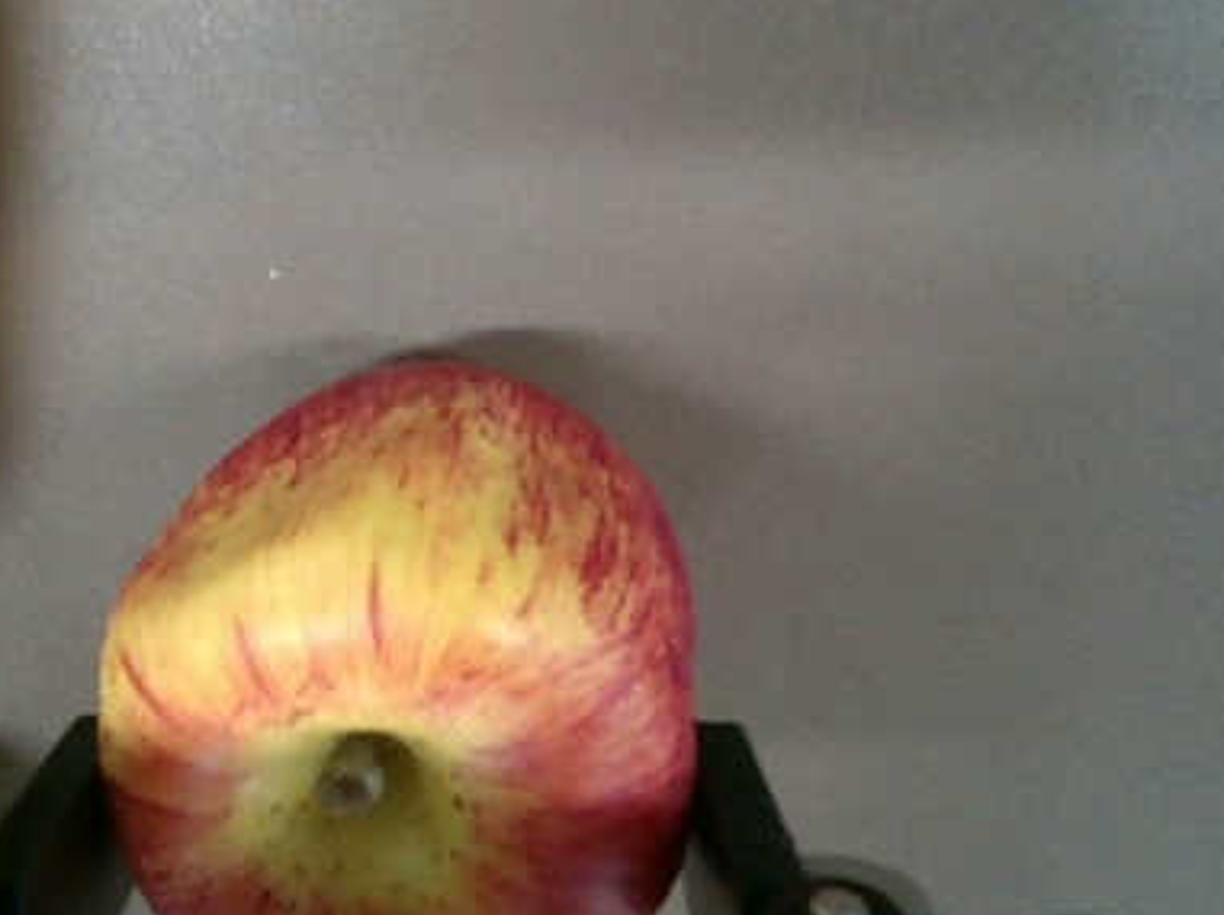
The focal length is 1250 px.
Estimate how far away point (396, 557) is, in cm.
12.4
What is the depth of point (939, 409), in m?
0.175
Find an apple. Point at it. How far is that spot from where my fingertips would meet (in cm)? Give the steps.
Where the fingertips would meet: at (407, 814), depth ≈ 16.4 cm
Apple: at (399, 714), depth ≈ 12.4 cm
Forward = object depth − fingertip depth = 12.4 − 16.4 = -4.0 cm
Right of the fingertips ≈ 0.2 cm
Down from the fingertips ≈ -2.5 cm
Distance = √(forward² + right² + down²) = √((-4.0)² + 0.2² + (-2.5)²) = 4.7 cm
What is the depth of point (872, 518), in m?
0.180
